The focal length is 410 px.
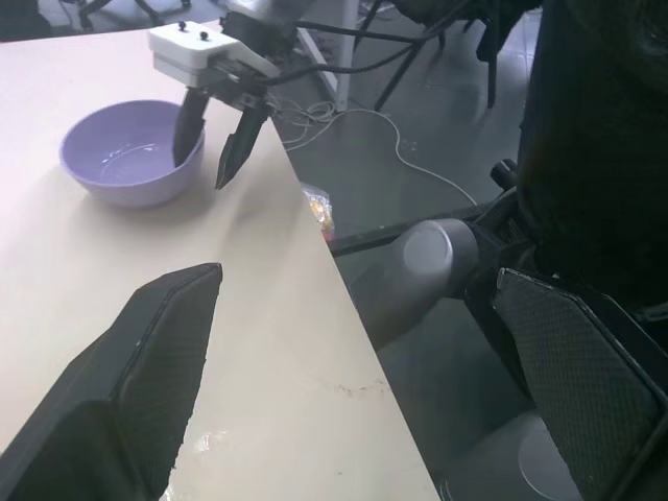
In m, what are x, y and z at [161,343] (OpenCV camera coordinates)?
(-0.028, 0.015, 0.067)

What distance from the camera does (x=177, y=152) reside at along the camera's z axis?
36.9cm

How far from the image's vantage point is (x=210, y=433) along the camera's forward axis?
0.29 metres

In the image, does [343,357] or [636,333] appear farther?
[343,357]

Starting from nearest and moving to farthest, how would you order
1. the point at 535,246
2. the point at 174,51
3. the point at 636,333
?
the point at 636,333, the point at 174,51, the point at 535,246

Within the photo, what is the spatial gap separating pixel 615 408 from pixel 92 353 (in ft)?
0.27

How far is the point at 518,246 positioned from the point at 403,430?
0.27 meters

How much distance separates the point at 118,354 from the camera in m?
0.06

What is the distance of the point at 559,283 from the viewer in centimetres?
8.3

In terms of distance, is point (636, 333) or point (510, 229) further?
point (510, 229)

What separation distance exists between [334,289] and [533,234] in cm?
23.6

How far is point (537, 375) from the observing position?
8.4cm

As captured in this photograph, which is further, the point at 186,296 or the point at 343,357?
the point at 343,357

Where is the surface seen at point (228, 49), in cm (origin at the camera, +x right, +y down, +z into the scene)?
(-7.5, -14.3, 29.0)

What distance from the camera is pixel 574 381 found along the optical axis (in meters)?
0.07

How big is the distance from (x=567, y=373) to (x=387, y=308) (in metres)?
0.46

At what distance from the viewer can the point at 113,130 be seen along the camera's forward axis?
41.2 centimetres

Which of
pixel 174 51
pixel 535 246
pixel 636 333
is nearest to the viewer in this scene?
pixel 636 333

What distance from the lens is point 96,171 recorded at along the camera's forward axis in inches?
15.63

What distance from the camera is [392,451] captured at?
0.955ft

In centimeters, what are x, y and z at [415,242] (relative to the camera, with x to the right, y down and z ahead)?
(9.9, -1.1, 50.2)

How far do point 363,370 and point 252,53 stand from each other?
25.8 cm
